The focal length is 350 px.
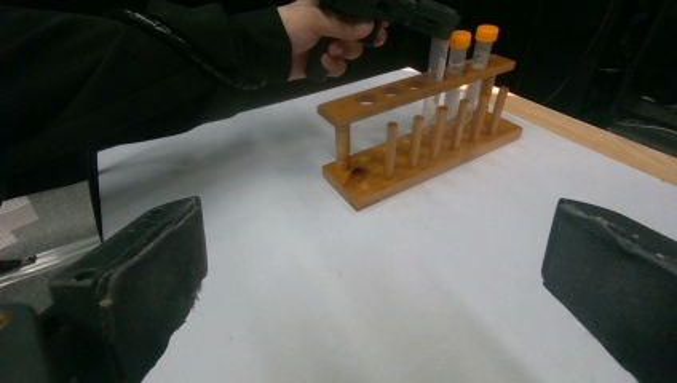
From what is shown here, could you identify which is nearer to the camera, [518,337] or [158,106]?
[518,337]

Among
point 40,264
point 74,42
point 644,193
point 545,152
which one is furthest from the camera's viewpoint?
point 40,264

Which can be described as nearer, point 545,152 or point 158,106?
point 158,106

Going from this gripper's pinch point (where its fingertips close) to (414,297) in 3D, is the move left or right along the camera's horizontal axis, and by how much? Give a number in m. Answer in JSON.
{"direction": "right", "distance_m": 0.048}

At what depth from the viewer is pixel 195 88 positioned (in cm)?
31.4

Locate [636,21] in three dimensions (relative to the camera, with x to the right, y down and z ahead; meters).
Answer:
(1.204, -0.688, 1.388)

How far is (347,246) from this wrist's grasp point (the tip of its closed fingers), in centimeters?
19.0

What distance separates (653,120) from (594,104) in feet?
1.417

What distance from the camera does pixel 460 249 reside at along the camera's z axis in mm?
290

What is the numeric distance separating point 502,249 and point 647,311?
0.240 metres

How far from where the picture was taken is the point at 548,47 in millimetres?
1268

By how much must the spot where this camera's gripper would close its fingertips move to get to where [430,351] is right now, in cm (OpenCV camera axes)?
(5.2, 9.6, 11.3)

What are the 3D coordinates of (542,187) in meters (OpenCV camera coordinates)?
(0.206, -0.005, 0.346)

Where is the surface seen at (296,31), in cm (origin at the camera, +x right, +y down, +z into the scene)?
(-3.9, -15.5, 33.2)

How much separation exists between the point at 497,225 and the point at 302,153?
22.5 centimetres

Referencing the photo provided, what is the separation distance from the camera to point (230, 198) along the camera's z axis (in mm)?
355

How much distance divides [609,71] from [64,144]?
174.3 cm

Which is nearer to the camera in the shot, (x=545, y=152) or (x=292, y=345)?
(x=292, y=345)

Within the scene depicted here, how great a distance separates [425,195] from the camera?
34.6 centimetres

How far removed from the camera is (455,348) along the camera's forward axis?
22.5cm

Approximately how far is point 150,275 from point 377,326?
0.657ft

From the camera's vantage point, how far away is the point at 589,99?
4.746ft

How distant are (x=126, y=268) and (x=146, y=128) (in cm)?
31.1

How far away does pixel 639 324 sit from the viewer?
0.065 meters

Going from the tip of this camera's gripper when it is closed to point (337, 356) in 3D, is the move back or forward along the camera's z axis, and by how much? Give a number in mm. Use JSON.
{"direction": "forward", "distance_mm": 113}

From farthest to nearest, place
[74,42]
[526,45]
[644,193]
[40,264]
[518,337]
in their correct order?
[526,45]
[40,264]
[644,193]
[74,42]
[518,337]

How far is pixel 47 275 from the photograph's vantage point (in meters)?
1.135
